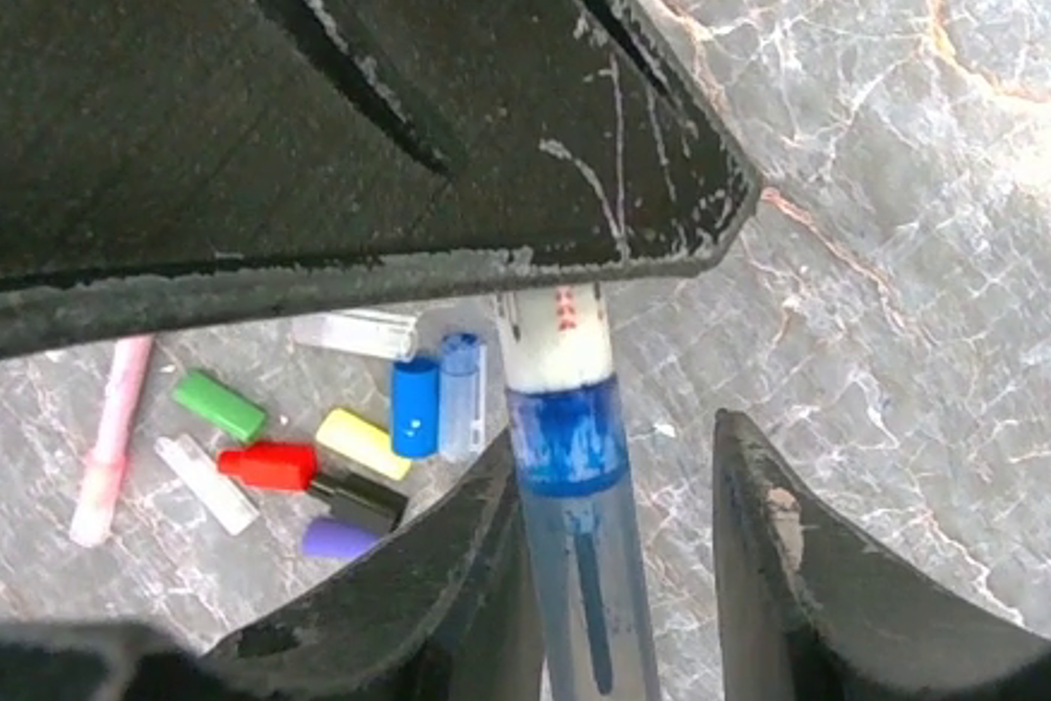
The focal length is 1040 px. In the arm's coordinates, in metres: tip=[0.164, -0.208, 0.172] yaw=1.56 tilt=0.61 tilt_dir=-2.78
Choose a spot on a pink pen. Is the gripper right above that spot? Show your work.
Pink pen: at (94, 526)
Going straight down, the gripper lands at: (777, 194)
Offset right in the image ≈ -0.251 m
Offset up in the image ≈ -0.138 m
Image right, in the arm's axes = (cos(yaw), sin(yaw)) = (cos(1.56), sin(1.56)) = (0.011, 1.000)
Image up, in the arm's axes = (-sin(yaw), cos(yaw)) = (-1.000, 0.011)
Move = offset right · image right + offset up · image up = -0.251 · (0.011, 1.000) + (-0.138) · (-1.000, 0.011) = (0.135, -0.253) m
Goal = tip + move = (0.164, -0.208) + (0.135, -0.253) = (0.299, -0.461) m
Length of the move = √(0.135² + (-0.253)²) = 0.287 m
Lined up (within 0.02 m)? 0.287 ≥ 0.02, so no
